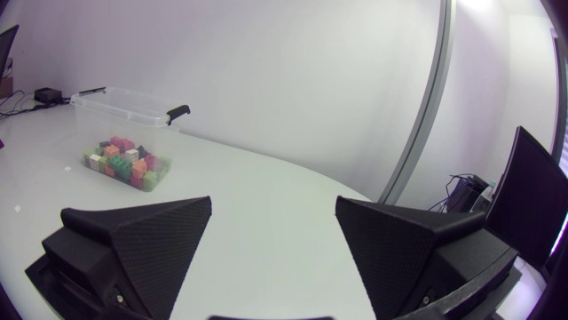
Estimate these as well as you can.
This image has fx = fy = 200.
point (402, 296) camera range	4 cm
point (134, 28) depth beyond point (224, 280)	33 cm
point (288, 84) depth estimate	73 cm
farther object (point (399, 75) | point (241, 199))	Point (399, 75)
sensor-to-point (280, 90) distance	74 cm
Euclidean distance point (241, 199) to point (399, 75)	82 cm
